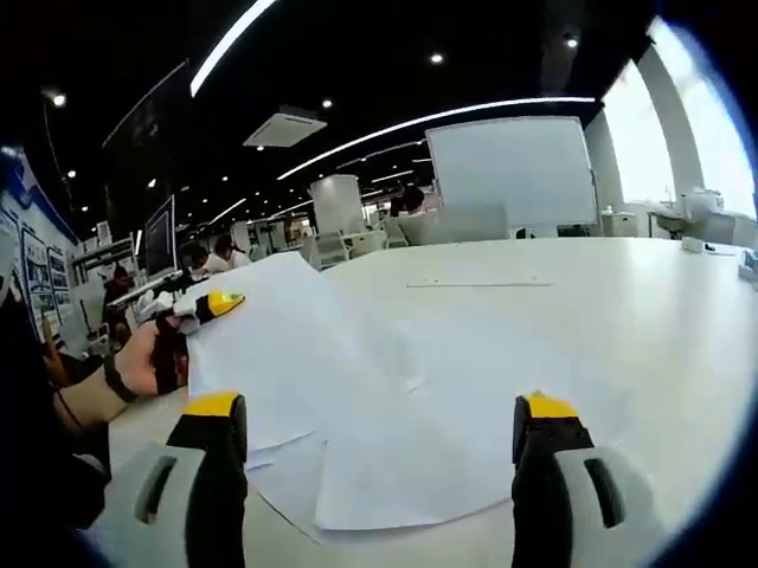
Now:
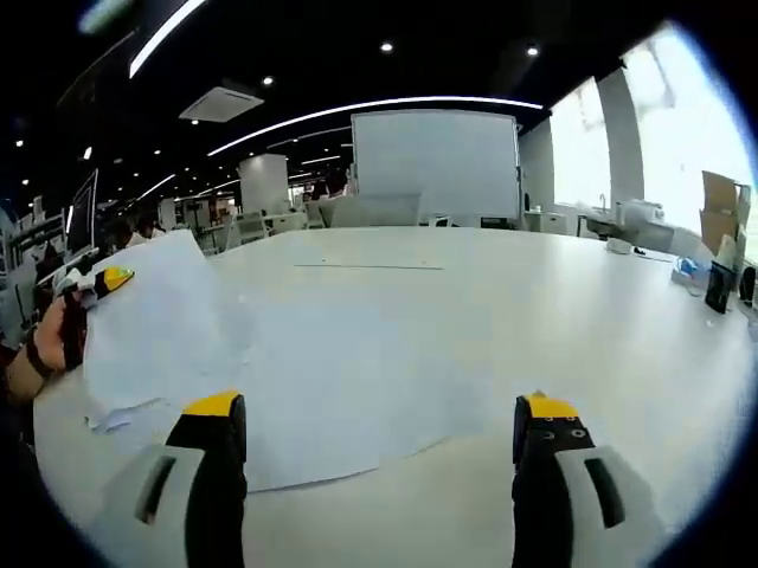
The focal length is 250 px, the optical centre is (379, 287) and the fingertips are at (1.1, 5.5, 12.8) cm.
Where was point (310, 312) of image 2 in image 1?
[450, 335]
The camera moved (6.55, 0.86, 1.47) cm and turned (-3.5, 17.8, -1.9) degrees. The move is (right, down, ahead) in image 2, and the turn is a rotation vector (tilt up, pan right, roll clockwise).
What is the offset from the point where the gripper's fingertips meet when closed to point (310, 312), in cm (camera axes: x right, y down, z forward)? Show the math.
Same point in image 1: (450, 335)
Lens distortion: small
With the camera's turn undone = (450, 335) rotated by (3.5, -17.8, 1.9) degrees = (369, 319)
Parallax in x = 369 - 310 = 59 px
Pixels from centre = 369 - 379 = -10 px
Depth = (focal length * move right - pixels from centre * move ahead) / parallax = (250 * 6.55 - (-10) * 1.47) / 59 = (1637.5 - (-14.7)) / 59 = 1652.2 / 59 = 28.0 cm
Right of the camera ~ -8.0 cm
Down from the camera ~ 3.0 cm
Offset = (right, down, depth) - fingertips = (-8.0, 3.0, 28.0) - (1.1, 5.5, 12.8) = (-9.1, -2.5, 15.2) cm
Between the fingers? no
